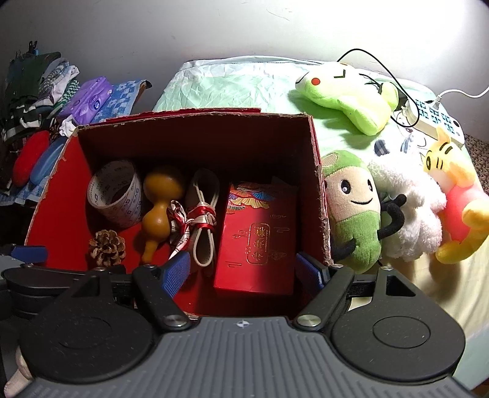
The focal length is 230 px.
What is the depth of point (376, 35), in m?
0.414
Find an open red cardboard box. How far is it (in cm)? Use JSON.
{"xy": [199, 134], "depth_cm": 24.8}
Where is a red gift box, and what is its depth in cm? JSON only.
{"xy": [260, 239], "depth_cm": 24.1}
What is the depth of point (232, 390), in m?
0.034
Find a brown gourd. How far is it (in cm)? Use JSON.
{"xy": [160, 208], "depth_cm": 27.8}
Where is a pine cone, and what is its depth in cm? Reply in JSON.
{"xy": [107, 248], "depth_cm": 24.8}
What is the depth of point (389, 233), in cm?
19.1
